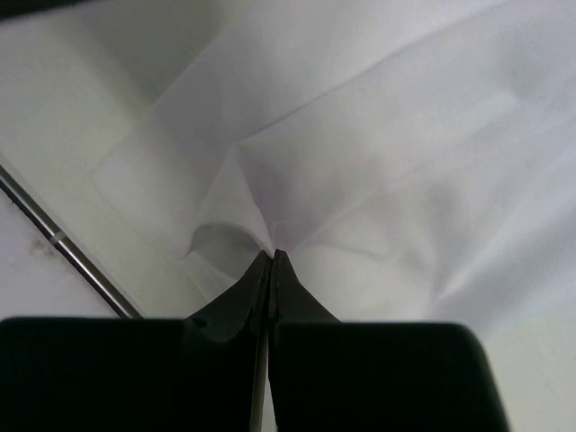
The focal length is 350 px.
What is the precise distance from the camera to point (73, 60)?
15.9 cm

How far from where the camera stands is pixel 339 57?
0.482 feet

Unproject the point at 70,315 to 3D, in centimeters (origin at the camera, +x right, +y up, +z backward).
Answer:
(-12.6, -5.4, -20.2)

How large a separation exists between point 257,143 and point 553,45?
0.126 m

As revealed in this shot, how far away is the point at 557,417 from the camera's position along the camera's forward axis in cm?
19.4

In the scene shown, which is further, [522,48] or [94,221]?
[94,221]

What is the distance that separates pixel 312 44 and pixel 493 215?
0.112 meters

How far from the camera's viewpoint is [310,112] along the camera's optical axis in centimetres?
15.5

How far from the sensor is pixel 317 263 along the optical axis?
0.588ft

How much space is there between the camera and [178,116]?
0.532 feet

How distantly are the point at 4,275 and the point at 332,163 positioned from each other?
7.65 inches

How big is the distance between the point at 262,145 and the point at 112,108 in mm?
73

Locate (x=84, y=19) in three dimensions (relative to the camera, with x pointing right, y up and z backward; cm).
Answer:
(-9.0, 8.9, -15.3)

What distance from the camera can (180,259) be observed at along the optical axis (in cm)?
18.7

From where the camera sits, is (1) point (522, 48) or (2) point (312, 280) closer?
(1) point (522, 48)

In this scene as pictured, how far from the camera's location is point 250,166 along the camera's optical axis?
16.6 centimetres

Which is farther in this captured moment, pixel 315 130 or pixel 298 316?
pixel 315 130

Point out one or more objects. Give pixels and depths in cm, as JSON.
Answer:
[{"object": "white cloth", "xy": [378, 135], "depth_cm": 15.6}]
